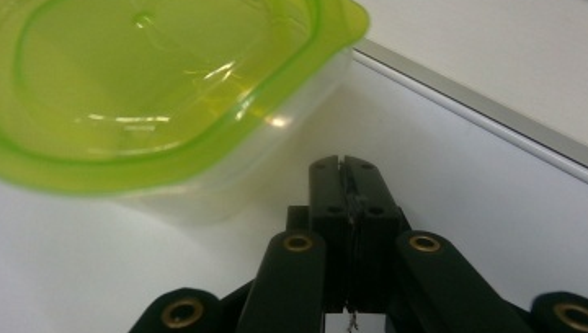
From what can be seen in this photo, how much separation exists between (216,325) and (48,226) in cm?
11.1

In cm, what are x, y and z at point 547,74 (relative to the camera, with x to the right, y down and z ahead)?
(9.9, -3.6, 13.5)

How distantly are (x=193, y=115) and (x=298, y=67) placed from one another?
0.045 metres

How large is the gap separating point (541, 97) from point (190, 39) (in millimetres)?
149

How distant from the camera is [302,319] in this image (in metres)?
0.053

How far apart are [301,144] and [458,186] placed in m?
0.062

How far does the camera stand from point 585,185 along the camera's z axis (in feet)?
0.414

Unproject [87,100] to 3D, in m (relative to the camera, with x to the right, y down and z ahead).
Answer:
(-0.086, -0.028, 0.150)

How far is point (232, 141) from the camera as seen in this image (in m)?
0.133

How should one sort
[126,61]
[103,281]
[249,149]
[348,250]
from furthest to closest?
[126,61] > [249,149] > [103,281] > [348,250]

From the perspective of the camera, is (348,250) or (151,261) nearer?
(348,250)

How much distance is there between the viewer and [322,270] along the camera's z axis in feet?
0.210

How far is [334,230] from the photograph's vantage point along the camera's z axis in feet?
0.254

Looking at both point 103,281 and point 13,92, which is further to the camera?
point 13,92

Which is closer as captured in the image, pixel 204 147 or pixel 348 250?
pixel 348 250

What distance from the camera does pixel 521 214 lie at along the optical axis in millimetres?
123

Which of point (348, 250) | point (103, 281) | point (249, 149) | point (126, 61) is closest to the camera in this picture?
point (348, 250)

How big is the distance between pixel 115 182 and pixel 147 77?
4.9cm

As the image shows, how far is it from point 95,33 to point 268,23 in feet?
0.277

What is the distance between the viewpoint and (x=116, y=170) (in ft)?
0.439

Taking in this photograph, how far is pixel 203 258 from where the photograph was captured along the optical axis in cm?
12.4

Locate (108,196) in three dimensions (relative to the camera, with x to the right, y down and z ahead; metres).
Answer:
(-0.071, 0.012, 0.137)

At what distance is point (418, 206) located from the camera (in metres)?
0.127
